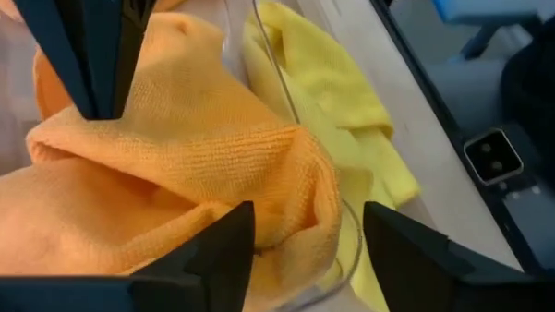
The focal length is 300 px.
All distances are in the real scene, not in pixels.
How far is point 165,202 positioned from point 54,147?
0.049 metres

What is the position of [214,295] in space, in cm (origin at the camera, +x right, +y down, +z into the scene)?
(-1.3, 3.0, 6.3)

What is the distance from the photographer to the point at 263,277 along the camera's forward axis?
117mm

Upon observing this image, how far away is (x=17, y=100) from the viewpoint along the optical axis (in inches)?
9.72

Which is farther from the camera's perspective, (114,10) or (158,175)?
(158,175)

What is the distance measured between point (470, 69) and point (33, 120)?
73.7 cm

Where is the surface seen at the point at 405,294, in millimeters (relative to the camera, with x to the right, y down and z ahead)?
(33, 36, 76)

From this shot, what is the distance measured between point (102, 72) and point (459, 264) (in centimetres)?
11.4

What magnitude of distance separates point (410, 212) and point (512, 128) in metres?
0.116

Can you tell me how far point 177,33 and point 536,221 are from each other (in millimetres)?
359

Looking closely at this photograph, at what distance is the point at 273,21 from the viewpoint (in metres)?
0.291

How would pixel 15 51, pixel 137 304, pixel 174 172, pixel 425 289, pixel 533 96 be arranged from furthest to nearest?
pixel 533 96 → pixel 15 51 → pixel 174 172 → pixel 425 289 → pixel 137 304

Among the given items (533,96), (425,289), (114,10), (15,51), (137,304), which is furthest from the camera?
(533,96)

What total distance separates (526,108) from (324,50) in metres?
0.494

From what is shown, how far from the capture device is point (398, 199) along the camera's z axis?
0.254 meters

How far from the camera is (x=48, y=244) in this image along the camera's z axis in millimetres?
101

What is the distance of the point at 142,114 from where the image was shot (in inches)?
5.03

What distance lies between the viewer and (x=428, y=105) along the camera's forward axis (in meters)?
0.325

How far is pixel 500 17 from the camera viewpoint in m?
0.618

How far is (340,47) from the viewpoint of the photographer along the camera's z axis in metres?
0.292

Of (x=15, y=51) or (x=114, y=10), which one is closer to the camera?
(x=114, y=10)

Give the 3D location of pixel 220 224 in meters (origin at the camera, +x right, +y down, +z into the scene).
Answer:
(-0.016, 0.019, 0.084)

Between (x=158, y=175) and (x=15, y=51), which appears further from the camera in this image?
(x=15, y=51)
